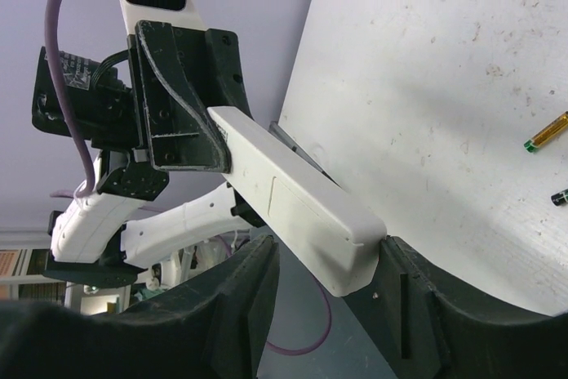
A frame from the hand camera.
I need to move sideways to line up with the gold-orange battery near (x=565, y=120), and the move is 0.19 metres to the right.
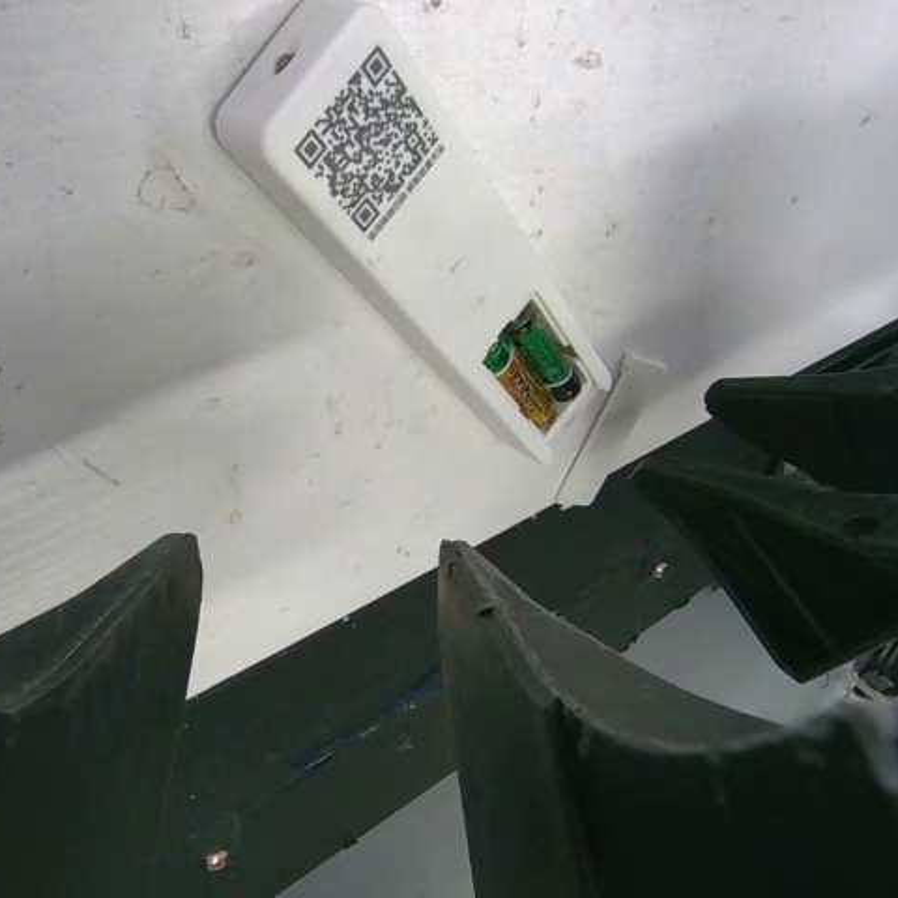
I need to move sideways to line up with the QR label near (x=369, y=148), and the move is 0.01 metres to the right.
